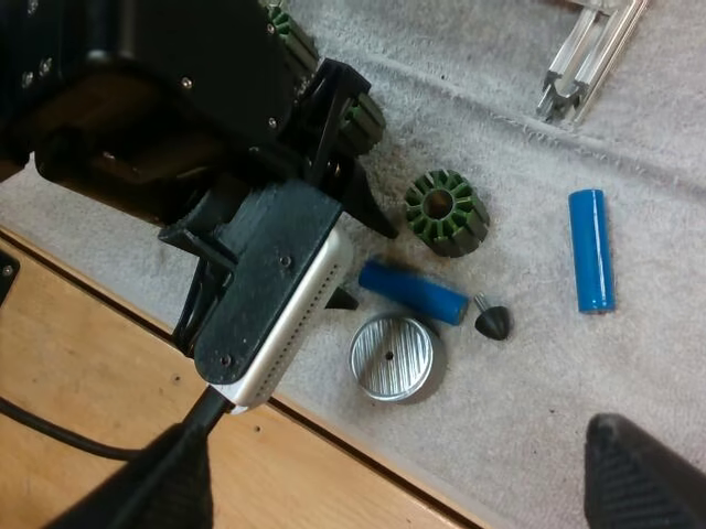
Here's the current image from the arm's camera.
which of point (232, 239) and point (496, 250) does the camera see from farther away point (496, 250)
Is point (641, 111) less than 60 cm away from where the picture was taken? yes
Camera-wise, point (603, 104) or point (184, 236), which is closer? point (184, 236)
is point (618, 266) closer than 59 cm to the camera yes
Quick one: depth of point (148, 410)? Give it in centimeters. 45.1 cm
